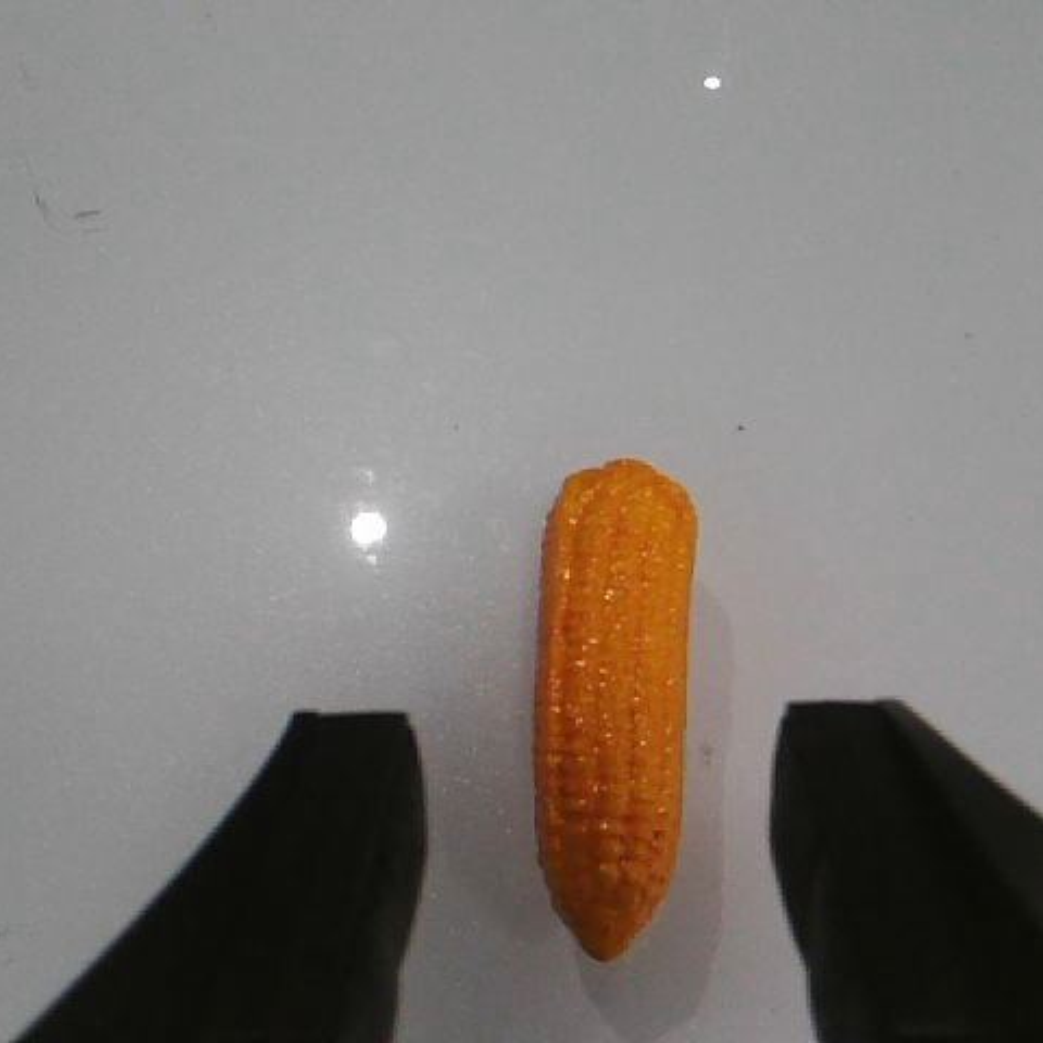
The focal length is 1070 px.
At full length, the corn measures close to 13.4 cm.
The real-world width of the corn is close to 4.0 cm.
